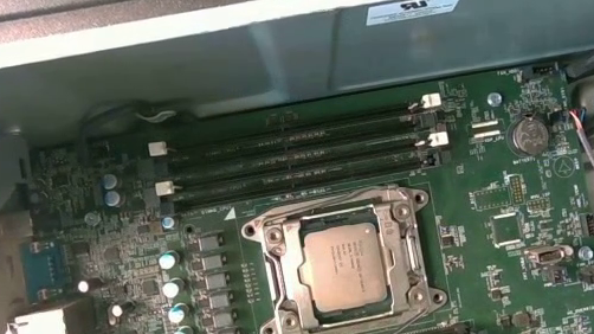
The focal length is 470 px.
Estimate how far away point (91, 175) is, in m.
0.249
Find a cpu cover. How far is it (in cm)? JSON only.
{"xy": [273, 275], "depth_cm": 24.7}
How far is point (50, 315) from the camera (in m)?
0.219
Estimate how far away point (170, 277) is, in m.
0.249
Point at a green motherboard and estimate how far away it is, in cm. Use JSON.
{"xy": [520, 288], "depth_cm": 25.9}
